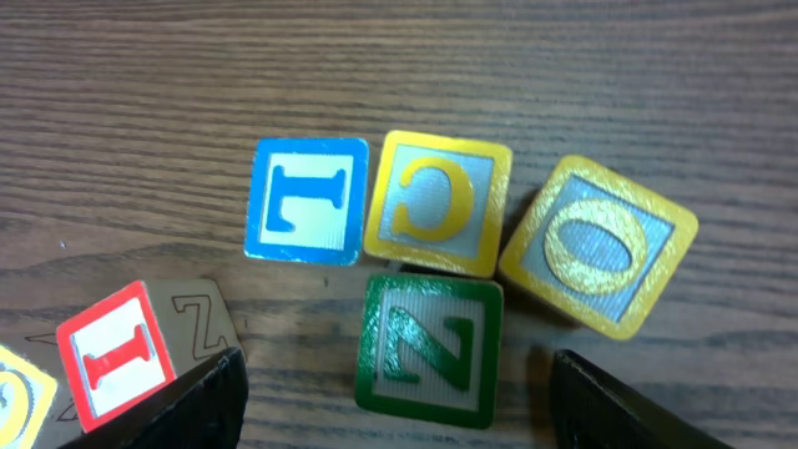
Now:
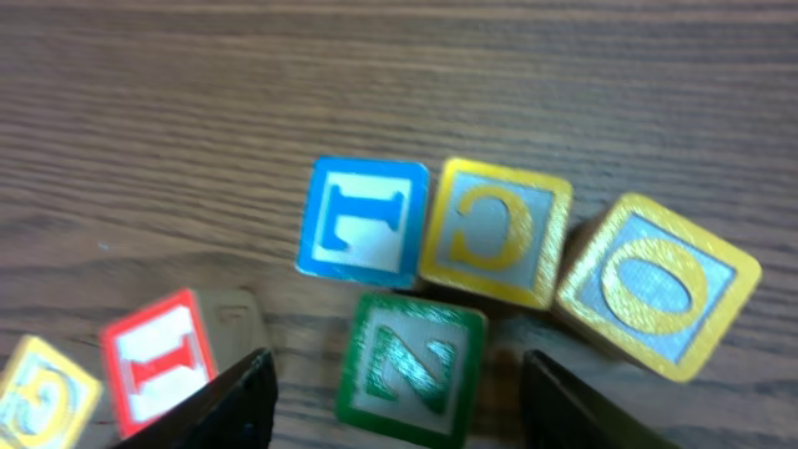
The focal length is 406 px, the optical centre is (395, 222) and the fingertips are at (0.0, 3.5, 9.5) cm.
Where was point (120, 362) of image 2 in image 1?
[75, 358]
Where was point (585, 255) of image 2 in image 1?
[527, 220]
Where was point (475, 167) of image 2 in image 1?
[415, 138]
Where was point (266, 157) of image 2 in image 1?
[219, 144]
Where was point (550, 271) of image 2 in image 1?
[494, 239]
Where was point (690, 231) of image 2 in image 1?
[629, 189]
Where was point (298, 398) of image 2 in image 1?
[266, 382]
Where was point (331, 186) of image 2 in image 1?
[273, 167]
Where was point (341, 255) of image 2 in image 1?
[286, 236]
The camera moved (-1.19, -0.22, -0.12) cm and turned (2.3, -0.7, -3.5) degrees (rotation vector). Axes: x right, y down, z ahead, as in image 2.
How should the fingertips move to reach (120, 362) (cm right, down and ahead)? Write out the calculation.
Match in image 1: (75, 358)
Lens distortion: small
Corrected for the turn = (75, 358) rotated by (-2.3, 0.7, 3.5) degrees = (71, 355)
Disparity in x = 71 - 120 = -49 px
Pixels from centre = 71 - 395 = -324 px
Depth = (focal length * move right - pixels from centre * move ahead) / disparity = (406 * (-1.19) - (-324) * (-0.12)) / (-49) = (-483.14 - 38.88) / (-49) = -522.02 / (-49) = 10.7 cm
Right of the camera ≈ -7.4 cm
Down from the camera ≈ 3.7 cm
From the fingertips = (right, down, depth) - fingertips = (-7.4, 3.7, 10.7) - (0.0, 3.5, 9.5) = (-7.4, 0.2, 1.2) cm
Between the fingers? no
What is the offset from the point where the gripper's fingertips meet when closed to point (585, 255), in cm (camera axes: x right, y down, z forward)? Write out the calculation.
Match in image 1: (527, 220)
Lens distortion: small
Corrected for the turn = (527, 220) rotated by (-2.3, 0.7, 3.5) degrees = (532, 245)
Disparity in x = 532 - 585 = -53 px
Pixels from centre = 532 - 395 = 137 px
Depth = (focal length * move right - pixels from centre * move ahead) / disparity = (406 * (-1.19) - 137 * (-0.12)) / (-53) = (-483.14 - (-16.44)) / (-53) = -466.7 / (-53) = 8.8 cm
Right of the camera = (x - centre x) * depth / focal length = (585 - 395) * 8.8 / 406 = 4.1 cm
Down from the camera = (y - centre y) * depth / focal length = (255 - 222) * 8.8 / 406 = 0.7 cm
From the fingertips = (right, down, depth) - fingertips = (4.1, 0.7, 8.8) - (0.0, 3.5, 9.5) = (4.1, -2.8, -0.7) cm
Between the fingers? no
